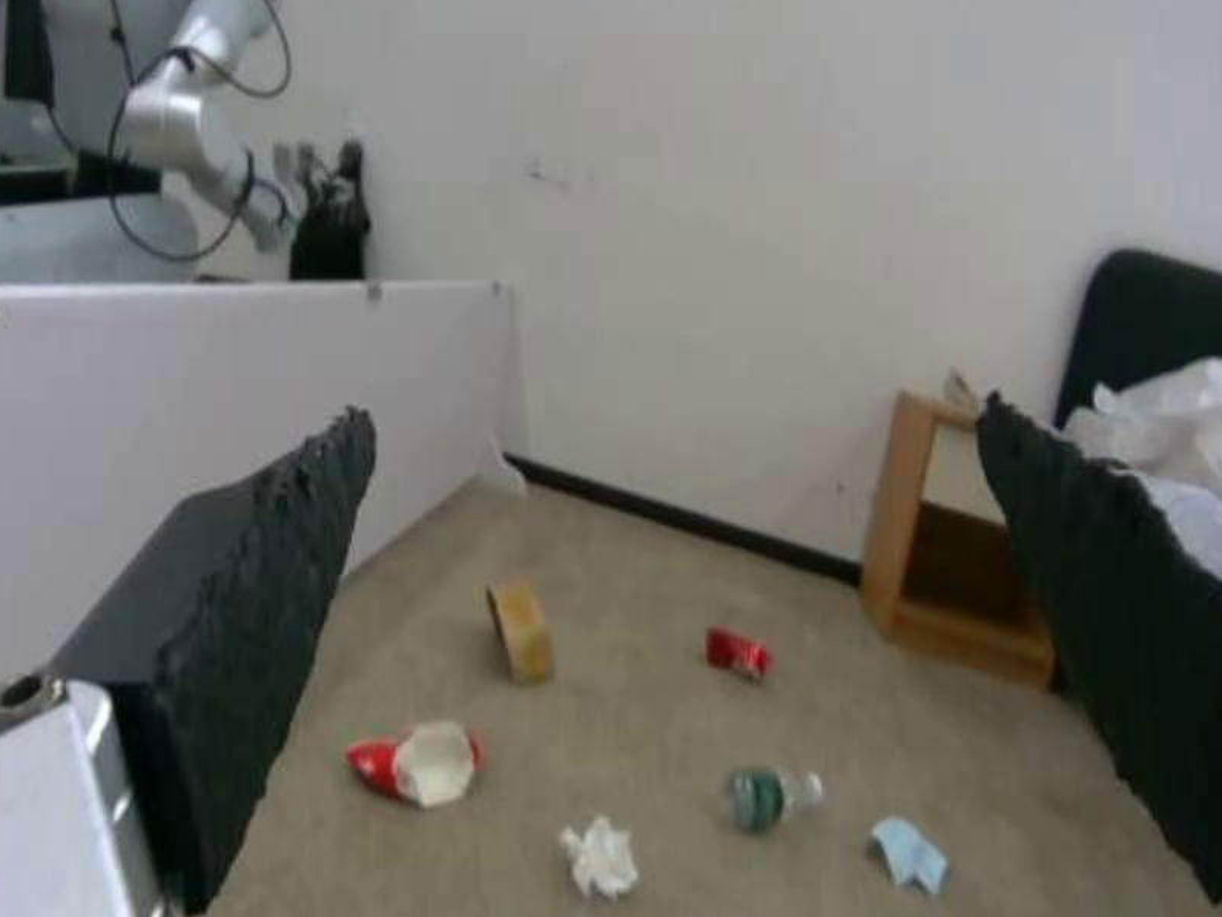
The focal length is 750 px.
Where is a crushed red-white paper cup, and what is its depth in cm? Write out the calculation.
Position in the image: (427, 767)
Endpoints: (366, 784), (479, 750)
Span in the image = sqrt((479 - 366)**2 + (784 - 750)**2) = 118 px
Physical span ~ 14.2 cm
Distance from the camera = focal length * physical span / span in the image = 750 * 14.2 / 118 = 90.3 cm
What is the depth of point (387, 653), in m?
1.194
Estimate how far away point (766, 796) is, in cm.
102.7
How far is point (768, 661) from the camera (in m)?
1.413
